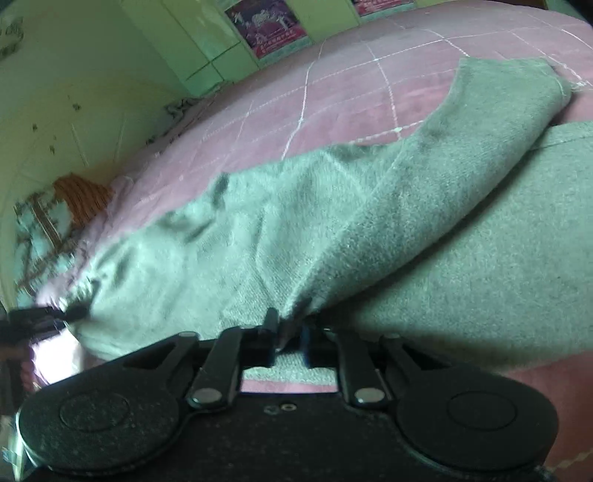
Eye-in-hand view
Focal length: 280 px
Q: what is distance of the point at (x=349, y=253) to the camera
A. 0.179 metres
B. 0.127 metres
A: B.
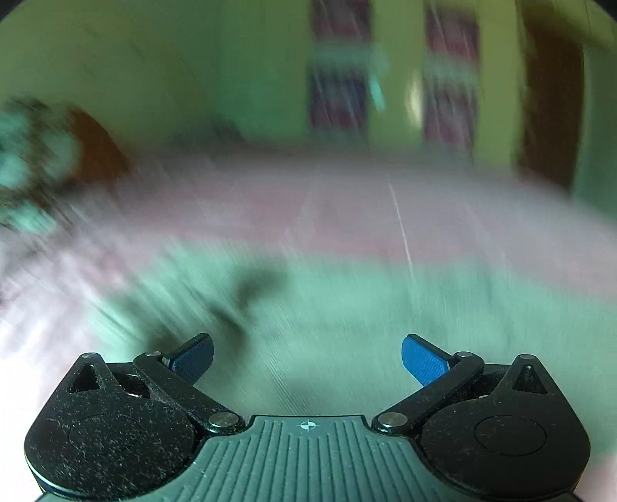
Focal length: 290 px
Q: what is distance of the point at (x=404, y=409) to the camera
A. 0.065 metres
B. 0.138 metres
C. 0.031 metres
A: A.
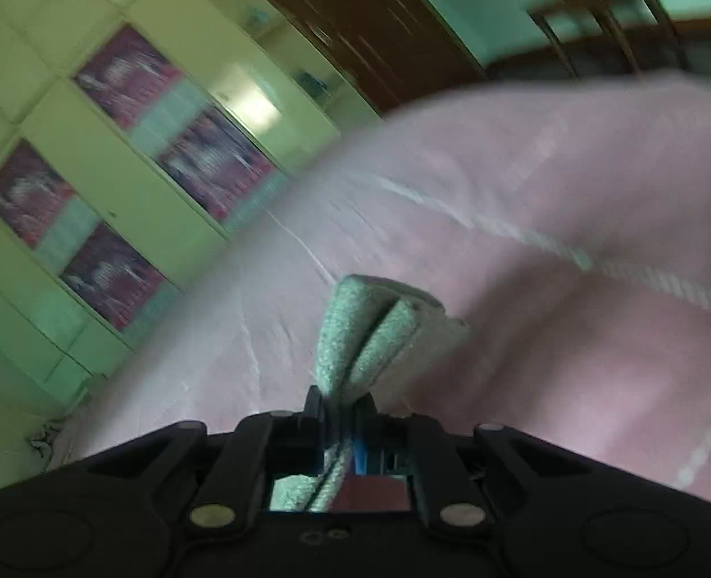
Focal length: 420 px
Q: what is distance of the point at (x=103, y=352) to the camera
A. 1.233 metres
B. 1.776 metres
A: B.
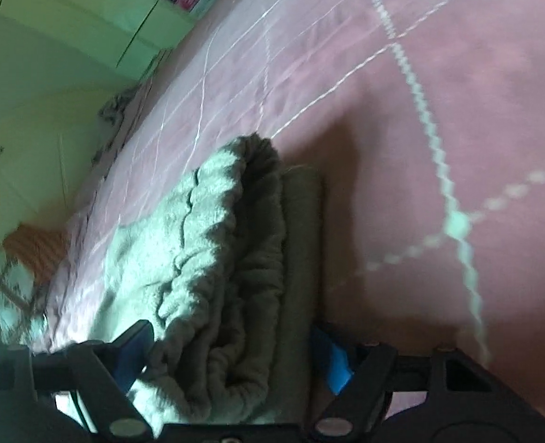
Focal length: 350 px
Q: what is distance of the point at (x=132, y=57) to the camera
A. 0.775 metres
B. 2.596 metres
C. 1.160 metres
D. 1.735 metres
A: D.
